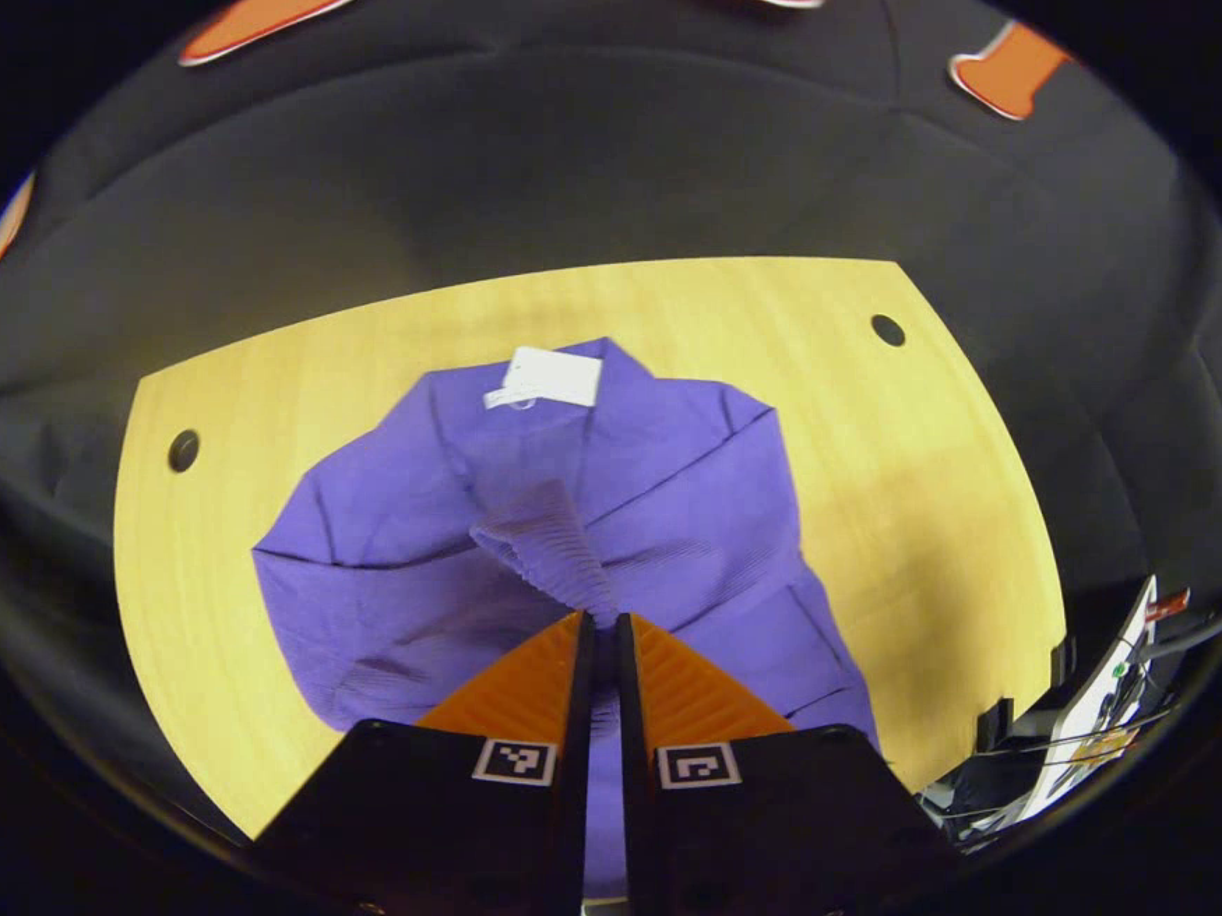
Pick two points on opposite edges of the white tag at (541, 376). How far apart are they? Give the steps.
True size ≈ 7.8 cm
Opposite edges: (505, 377), (600, 375)
Size in pixels = sqrt((600 - 505)^2 + (377 - 375)^2) = 95 px
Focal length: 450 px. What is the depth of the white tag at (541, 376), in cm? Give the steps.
Distance from the camera = focal length * true size / size in pixels = 450 * 7.8 / 95 = 36.9 cm
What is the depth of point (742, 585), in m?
0.28
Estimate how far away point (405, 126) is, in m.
0.23
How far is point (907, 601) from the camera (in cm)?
29.5
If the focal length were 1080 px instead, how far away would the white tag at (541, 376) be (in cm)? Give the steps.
Distance from the camera = focal length * true size / size in pixels = 1080 * 7.8 / 95 = 88.7 cm
